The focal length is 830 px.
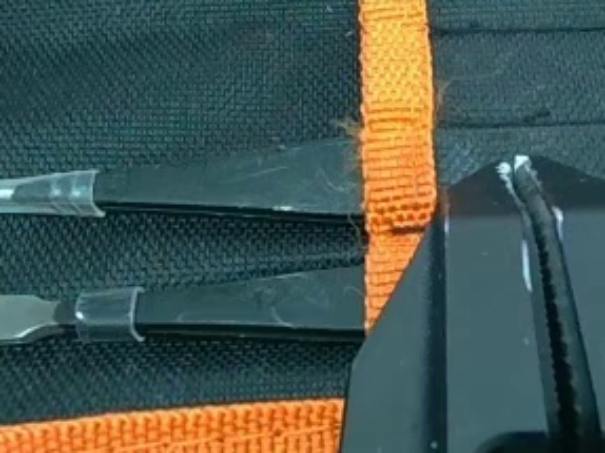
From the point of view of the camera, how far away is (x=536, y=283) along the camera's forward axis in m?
0.069

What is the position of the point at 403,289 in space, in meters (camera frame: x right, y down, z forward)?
(0.009, 0.006, 0.073)

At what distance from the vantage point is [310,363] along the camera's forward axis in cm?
10.8

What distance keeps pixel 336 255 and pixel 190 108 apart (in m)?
0.033

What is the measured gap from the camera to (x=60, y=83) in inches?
5.13

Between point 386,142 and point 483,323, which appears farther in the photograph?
point 386,142

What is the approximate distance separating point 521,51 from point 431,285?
61 mm

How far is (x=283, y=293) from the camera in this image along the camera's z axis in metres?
0.110

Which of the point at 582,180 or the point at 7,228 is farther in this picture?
the point at 7,228

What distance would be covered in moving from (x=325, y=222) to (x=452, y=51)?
33 mm

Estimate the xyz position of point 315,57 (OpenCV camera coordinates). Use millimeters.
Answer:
(2, -26, 126)

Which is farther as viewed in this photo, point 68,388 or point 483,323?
point 68,388

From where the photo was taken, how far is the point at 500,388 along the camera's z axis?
60mm

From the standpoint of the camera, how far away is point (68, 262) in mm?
119

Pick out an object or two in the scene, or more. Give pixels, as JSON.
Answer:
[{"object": "orange band", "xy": [388, 32]}]

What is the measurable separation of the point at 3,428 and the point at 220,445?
0.027 m

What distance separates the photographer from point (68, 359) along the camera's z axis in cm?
11.4

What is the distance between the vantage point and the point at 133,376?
11.2 cm
